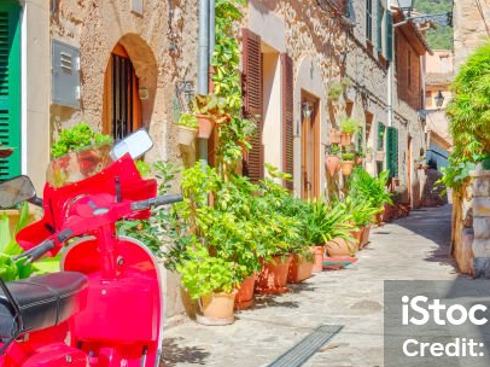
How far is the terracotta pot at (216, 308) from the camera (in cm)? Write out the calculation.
Edge pixels: (196, 308), (235, 308)
Physical size ~ 29.3 cm
Apparent size = 235 - 196 = 39 px
Focal length ~ 870 px
Depth = focal length * physical size / apparent size = 870 * 29.3 / 39 = 653.6 cm
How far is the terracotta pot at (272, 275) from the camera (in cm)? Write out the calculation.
Edge pixels: (275, 256), (274, 294)
Physical size ~ 35.4 cm
Apparent size = sqrt((275 - 274)**2 + (294 - 256)**2) = 38 px
Depth = focal length * physical size / apparent size = 870 * 35.4 / 38 = 810.5 cm
